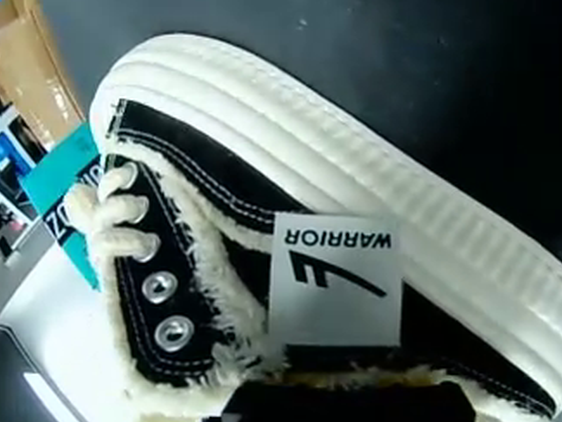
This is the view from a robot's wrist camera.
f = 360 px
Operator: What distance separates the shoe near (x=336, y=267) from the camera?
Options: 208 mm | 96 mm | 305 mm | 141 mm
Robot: 96 mm
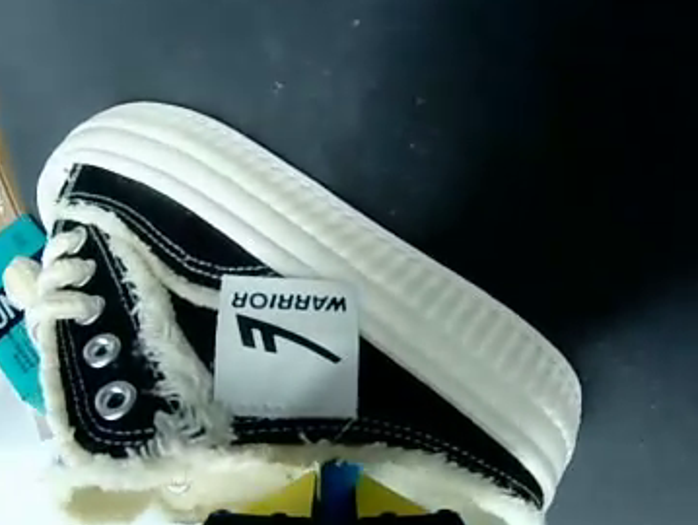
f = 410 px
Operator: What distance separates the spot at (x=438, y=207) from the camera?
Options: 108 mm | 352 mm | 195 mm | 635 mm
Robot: 108 mm
